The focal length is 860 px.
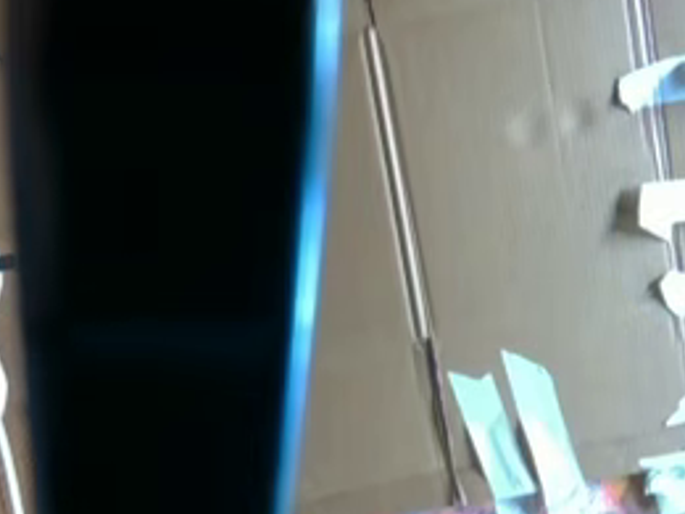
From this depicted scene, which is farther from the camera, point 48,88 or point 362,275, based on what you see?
point 362,275

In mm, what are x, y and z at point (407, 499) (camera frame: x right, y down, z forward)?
(79, 315, 1134)

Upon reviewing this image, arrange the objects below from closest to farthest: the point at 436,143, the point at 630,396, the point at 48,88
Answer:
1. the point at 48,88
2. the point at 436,143
3. the point at 630,396

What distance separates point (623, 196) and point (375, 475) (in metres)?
0.457

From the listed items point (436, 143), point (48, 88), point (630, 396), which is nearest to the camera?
point (48, 88)

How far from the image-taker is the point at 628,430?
1.167 meters

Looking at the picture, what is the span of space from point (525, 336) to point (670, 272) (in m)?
0.188

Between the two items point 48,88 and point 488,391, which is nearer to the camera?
point 48,88

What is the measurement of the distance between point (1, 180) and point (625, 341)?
0.783m

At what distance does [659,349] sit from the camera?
1.161 meters

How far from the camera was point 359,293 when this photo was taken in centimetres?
110.1

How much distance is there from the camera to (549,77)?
1101mm

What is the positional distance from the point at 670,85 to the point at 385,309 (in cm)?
42.1

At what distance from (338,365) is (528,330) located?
23.8 cm

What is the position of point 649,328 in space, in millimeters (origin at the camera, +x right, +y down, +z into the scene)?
(369, 91, 1155)

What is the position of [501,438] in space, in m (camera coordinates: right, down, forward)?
(0.196, 0.233, 1.145)

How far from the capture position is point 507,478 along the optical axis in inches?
45.32

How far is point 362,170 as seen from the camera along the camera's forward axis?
42.72 inches

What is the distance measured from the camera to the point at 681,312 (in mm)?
1159

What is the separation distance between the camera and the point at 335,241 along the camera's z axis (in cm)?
109.0

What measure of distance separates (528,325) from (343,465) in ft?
0.949

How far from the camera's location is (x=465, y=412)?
3.721 feet

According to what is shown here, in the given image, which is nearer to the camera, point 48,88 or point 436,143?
point 48,88
